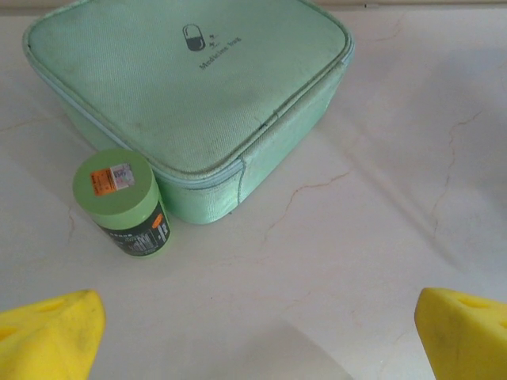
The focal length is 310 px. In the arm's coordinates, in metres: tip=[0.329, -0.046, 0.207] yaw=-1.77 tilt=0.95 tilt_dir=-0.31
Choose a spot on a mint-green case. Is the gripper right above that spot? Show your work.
Mint-green case: pixel (210, 87)
Where the gripper would land: (227, 339)
Error right in the image ≈ -0.024 m
Error up in the image ≈ 0.186 m
Image right, in the arm's axes = (cos(yaw), sin(yaw)) = (cos(-1.77), sin(-1.77)) = (-0.198, -0.980)
Image up, in the arm's axes = (-sin(yaw), cos(yaw)) = (0.980, -0.198)
Move = error right × image right + error up × image up = -0.024 × (-0.198, -0.980) + 0.186 × (0.980, -0.198) = (0.187, -0.013) m
Target = tip + move = (0.329, -0.046) + (0.187, -0.013) = (0.516, -0.059) m
Distance to move = √(0.187² + (-0.013)²) = 0.187 m
Lined up (within 0.02 m)? 0.187 ≥ 0.02, so no
